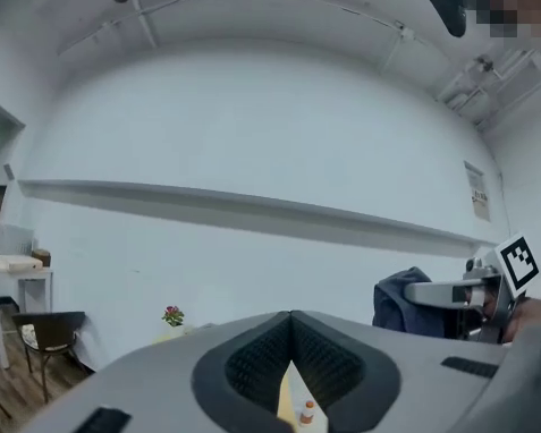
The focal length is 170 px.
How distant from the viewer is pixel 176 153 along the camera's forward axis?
3.020 feet

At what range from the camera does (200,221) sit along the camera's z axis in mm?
996

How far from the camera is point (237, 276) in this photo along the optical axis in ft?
3.01

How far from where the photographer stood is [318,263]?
0.94 m

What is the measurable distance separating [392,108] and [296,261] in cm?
144.2

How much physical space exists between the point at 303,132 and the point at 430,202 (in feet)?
3.21

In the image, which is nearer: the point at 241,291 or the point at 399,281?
the point at 399,281

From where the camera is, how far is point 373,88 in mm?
1121

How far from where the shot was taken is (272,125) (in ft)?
3.20

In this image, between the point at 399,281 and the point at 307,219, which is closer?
the point at 399,281

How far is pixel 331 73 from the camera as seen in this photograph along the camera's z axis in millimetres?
1138

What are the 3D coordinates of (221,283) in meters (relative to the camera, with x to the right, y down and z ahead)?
(-0.279, 0.375, 0.906)

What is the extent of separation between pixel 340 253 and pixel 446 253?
988 millimetres

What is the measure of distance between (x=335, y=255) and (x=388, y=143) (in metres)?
0.86

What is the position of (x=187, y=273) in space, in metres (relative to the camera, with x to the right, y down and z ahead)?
(-0.485, 0.324, 0.918)

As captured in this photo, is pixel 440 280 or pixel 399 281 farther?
pixel 440 280

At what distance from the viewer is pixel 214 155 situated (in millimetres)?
916

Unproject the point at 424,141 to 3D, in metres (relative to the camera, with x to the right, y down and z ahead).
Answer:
(1.227, -0.648, 1.018)

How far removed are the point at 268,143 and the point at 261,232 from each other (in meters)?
0.51

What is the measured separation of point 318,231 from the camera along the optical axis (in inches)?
38.75

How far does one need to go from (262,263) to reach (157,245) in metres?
0.66
